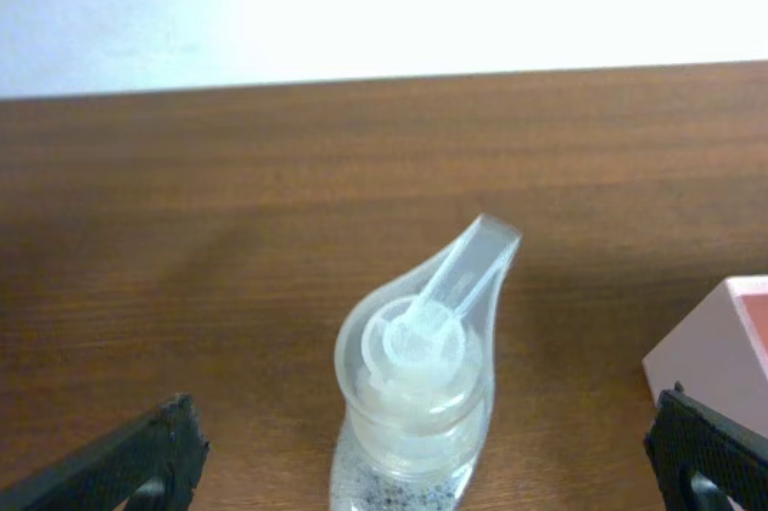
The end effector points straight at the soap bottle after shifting 8mm to the left and 6mm up.
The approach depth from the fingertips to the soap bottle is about 8mm.
